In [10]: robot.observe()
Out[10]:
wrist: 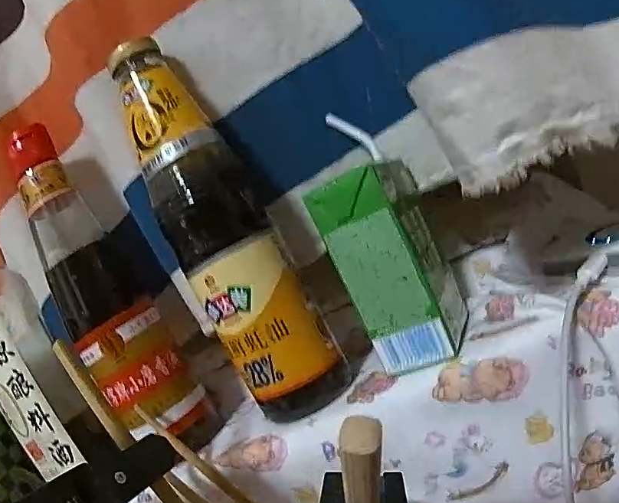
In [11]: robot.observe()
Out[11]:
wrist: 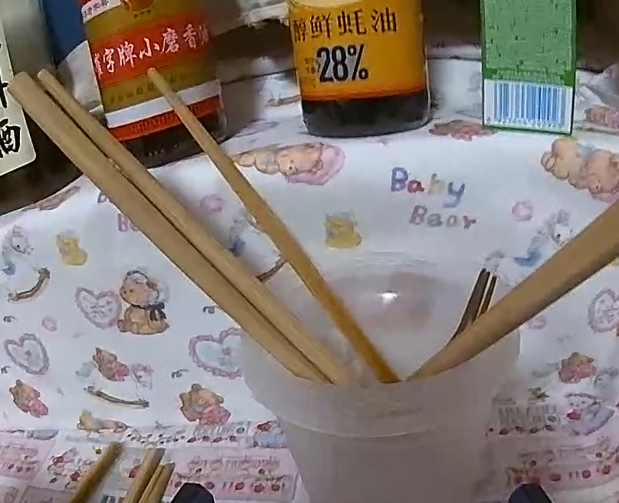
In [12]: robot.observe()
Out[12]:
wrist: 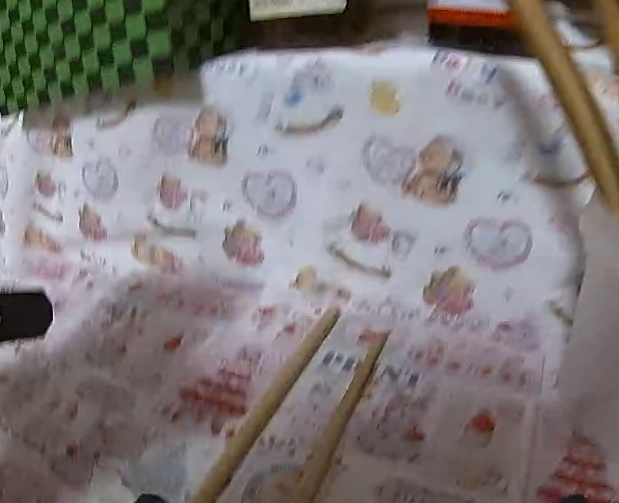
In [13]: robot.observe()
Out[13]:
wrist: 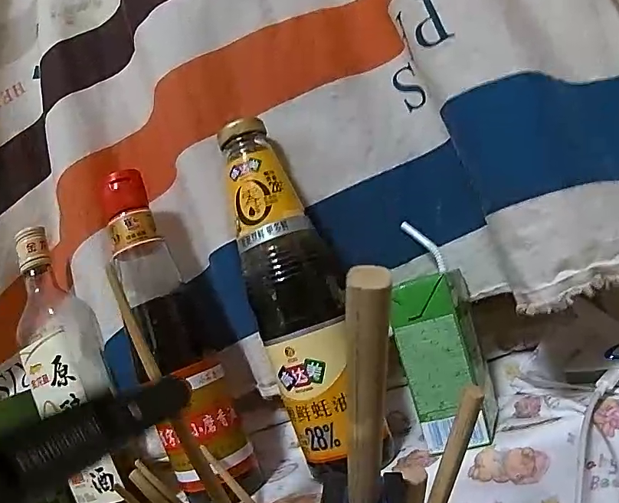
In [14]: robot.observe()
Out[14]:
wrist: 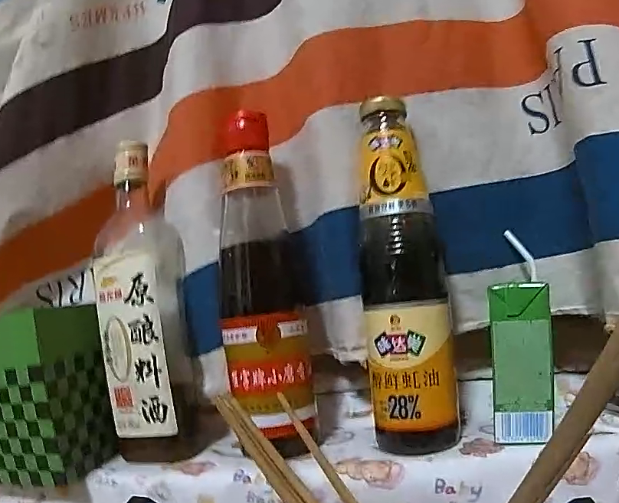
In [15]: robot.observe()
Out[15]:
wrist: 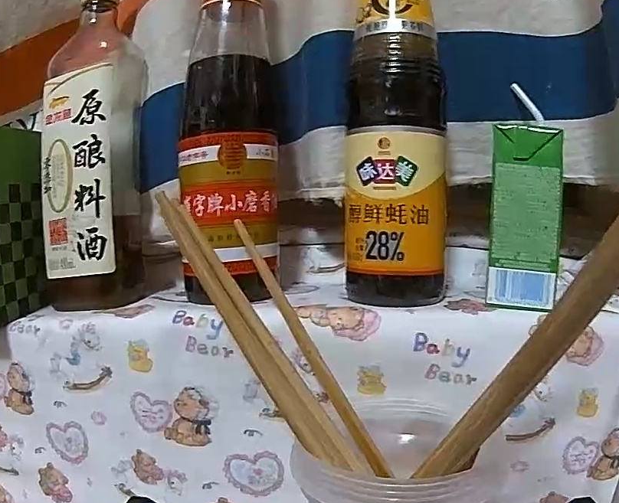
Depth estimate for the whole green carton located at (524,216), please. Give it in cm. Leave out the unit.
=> 24.5
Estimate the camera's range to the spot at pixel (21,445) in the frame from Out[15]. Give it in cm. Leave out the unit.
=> 27.4
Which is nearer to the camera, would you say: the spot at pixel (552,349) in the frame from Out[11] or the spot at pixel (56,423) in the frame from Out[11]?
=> spot at pixel (552,349) in the frame from Out[11]
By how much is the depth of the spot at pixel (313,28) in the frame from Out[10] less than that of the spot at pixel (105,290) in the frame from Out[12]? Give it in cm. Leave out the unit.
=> 5.5
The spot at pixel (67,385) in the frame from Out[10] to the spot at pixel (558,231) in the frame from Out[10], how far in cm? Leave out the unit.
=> 37.4
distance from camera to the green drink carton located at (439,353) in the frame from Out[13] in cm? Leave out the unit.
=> 26.1
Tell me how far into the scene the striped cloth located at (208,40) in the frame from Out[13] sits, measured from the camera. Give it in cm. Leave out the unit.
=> 33.3
